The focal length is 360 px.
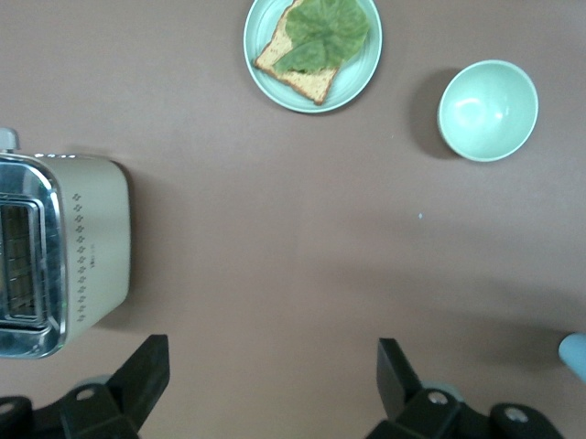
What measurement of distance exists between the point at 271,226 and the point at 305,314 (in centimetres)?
16.1

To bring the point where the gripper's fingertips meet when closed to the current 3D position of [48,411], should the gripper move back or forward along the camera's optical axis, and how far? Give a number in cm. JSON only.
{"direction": "back", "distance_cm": 5.7}

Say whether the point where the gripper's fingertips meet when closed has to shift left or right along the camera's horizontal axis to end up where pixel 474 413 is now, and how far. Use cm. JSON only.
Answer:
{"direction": "right", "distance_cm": 6.4}

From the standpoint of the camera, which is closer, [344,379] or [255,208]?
[255,208]

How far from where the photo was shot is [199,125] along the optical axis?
553mm

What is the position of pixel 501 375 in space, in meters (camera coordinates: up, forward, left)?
(-0.263, 0.608, -0.355)

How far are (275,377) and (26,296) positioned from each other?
395 millimetres

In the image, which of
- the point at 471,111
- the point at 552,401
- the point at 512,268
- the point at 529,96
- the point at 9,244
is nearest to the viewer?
the point at 9,244

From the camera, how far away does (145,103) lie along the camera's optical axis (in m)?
0.55

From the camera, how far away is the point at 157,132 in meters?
0.56

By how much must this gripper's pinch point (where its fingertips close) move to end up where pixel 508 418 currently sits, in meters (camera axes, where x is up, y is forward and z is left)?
(0.009, -0.069, -0.068)

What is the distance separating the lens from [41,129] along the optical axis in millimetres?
561

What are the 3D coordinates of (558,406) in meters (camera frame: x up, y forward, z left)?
(-0.319, 0.614, -0.458)

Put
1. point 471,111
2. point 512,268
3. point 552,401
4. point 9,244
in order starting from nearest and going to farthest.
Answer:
point 9,244, point 471,111, point 512,268, point 552,401

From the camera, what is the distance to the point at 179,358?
62.3cm

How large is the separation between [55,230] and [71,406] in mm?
379

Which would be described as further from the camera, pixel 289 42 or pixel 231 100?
pixel 231 100

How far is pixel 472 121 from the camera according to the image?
0.53 metres

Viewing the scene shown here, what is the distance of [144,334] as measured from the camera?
0.62 meters

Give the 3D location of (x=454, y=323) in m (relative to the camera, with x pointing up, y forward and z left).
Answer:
(-0.168, 0.595, -0.267)

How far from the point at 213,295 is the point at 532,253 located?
20.79 inches

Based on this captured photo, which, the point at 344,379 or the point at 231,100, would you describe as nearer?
the point at 231,100

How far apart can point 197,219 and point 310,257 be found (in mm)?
195

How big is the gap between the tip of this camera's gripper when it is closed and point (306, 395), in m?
0.52

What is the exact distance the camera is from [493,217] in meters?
0.56

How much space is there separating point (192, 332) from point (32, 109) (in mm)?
443

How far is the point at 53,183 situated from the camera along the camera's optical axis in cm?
40.7
